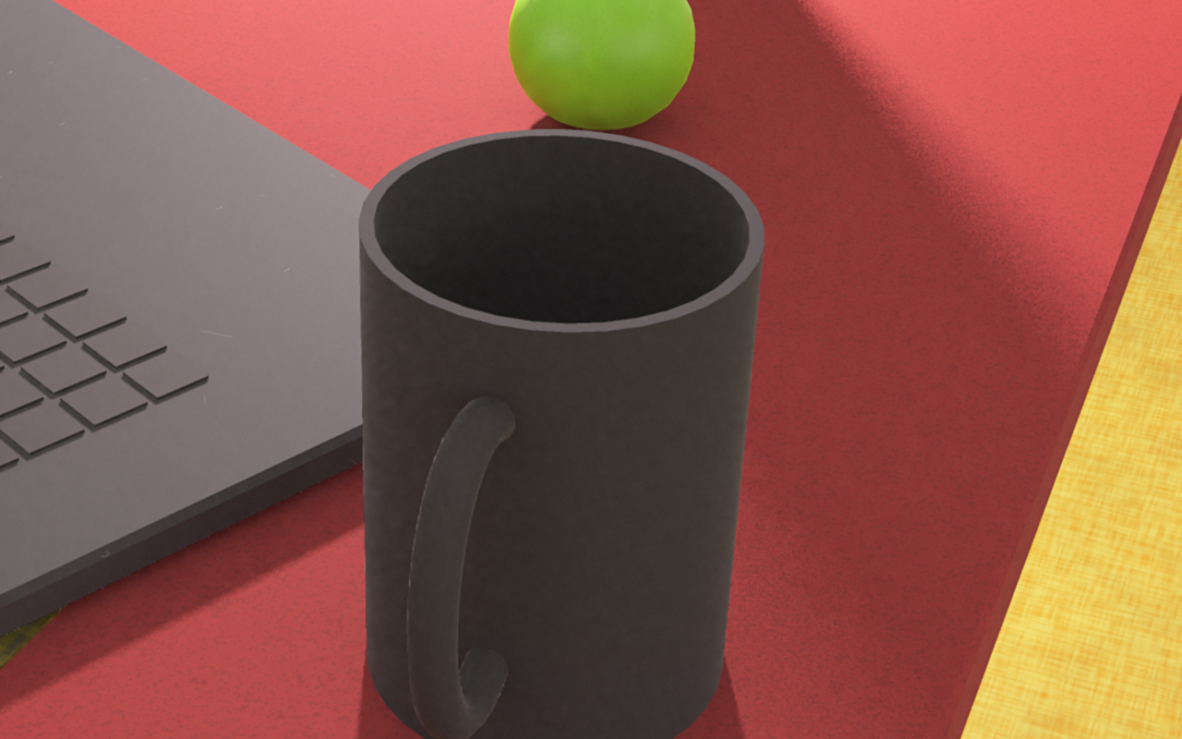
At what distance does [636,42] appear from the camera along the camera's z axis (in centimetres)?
70.6

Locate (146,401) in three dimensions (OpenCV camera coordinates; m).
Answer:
(-0.115, 0.008, 0.575)

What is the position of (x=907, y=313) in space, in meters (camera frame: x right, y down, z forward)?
(0.093, -0.016, 0.654)

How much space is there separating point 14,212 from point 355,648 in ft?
0.687

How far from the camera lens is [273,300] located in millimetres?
621

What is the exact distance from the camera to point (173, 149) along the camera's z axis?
0.692 m

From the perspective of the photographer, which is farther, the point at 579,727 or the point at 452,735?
the point at 579,727

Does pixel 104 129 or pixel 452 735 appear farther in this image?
pixel 104 129

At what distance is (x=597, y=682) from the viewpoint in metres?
0.476

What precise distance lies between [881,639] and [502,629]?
0.355 ft

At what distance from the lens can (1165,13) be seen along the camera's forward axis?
84.1cm

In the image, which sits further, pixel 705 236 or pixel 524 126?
pixel 524 126

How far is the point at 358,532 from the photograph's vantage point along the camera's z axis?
556 mm

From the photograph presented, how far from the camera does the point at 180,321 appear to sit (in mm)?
609

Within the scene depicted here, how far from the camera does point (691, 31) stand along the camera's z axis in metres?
0.725

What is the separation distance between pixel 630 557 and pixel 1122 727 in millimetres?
1029

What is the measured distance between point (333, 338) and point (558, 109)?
0.152m
